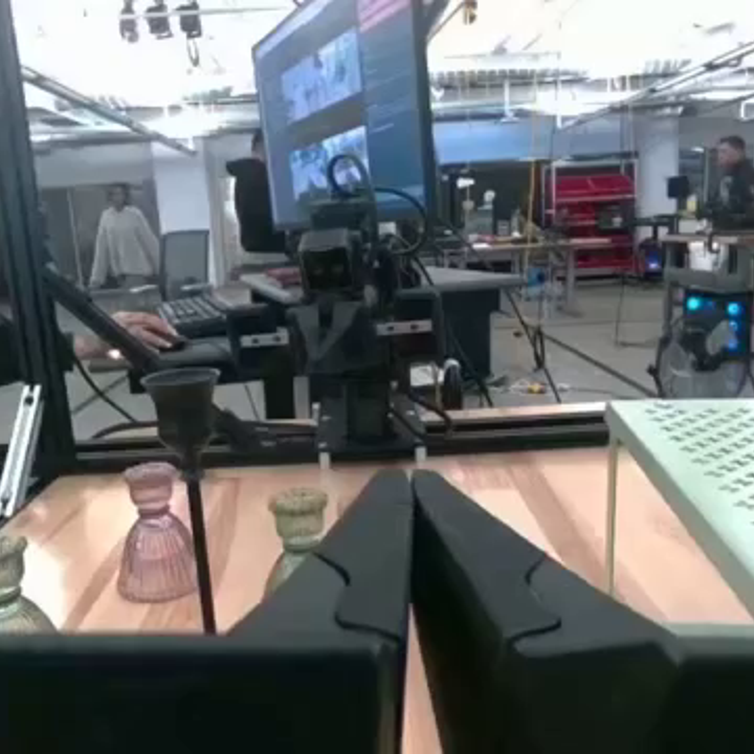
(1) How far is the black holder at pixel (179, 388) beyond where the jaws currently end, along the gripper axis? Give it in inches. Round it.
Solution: About 6 inches
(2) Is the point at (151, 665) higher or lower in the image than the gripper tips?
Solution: Lower
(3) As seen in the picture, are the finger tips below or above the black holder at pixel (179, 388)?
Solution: Below
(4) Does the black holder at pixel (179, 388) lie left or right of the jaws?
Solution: Left
